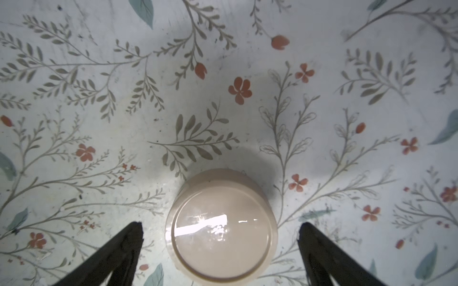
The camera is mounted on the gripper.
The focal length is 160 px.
Q1. the beige lid located at <220, 240> less than 10mm from the end effector fingertips
Reply YES or NO.
A1. NO.

